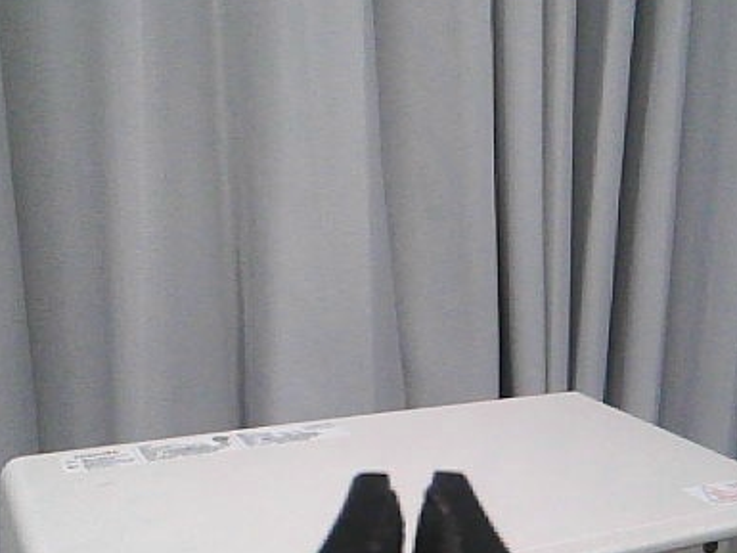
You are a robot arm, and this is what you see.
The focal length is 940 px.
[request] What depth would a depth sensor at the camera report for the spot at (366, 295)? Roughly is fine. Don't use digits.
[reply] Seventy-two centimetres.
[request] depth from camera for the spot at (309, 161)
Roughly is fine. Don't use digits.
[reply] Seventy centimetres.
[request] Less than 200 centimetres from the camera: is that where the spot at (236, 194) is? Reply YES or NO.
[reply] YES.
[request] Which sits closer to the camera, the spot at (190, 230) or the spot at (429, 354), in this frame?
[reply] The spot at (190, 230).
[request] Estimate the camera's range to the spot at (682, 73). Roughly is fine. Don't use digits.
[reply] Eighty-five centimetres.
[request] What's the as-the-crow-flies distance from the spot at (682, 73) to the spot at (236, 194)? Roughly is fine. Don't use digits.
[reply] Forty-three centimetres.
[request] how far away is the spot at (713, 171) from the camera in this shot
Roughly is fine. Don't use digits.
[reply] Ninety centimetres.
